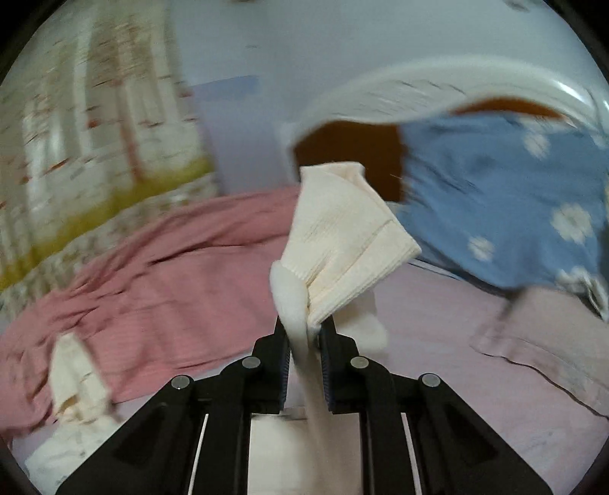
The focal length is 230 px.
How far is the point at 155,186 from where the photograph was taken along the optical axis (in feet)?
2.633

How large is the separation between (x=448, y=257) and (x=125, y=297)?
27.52 inches

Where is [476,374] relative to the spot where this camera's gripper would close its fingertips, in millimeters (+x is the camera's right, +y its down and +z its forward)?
(249, 136, 110)

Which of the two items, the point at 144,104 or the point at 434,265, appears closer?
the point at 434,265

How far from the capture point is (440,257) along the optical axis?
1.456 feet

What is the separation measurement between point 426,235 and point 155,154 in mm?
1009

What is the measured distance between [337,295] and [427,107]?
679mm

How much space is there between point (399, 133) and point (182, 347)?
798mm

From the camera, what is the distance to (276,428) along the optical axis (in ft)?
0.877

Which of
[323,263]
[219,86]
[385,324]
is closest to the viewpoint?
[323,263]

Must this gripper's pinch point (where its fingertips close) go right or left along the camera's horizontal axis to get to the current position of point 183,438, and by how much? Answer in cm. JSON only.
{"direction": "left", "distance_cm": 3.6}

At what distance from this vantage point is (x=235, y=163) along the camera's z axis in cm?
104.4

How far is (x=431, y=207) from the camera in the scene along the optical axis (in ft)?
1.582

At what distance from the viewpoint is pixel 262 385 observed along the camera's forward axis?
71 mm

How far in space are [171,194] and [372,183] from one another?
79.5 cm

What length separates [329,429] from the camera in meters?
0.106

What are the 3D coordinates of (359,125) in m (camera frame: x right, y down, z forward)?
(0.198, -0.463, 0.723)

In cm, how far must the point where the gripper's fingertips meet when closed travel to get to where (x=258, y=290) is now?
35.6

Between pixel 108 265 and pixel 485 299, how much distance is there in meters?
0.896

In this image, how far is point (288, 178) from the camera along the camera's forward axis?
3.945 ft

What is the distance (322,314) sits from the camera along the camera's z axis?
0.108m

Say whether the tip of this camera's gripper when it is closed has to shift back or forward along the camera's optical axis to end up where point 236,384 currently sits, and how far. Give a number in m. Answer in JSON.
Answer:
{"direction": "back", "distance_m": 0.064}

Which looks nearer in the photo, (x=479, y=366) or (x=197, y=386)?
(x=197, y=386)

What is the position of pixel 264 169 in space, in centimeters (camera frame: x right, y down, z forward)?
(-20.6, -45.1, 114.5)

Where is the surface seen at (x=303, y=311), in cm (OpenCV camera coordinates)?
(0.0, 2.5, 10.6)

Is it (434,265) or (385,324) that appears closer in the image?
(385,324)

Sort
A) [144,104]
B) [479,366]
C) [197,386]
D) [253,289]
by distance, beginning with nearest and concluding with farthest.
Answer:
[197,386], [479,366], [253,289], [144,104]
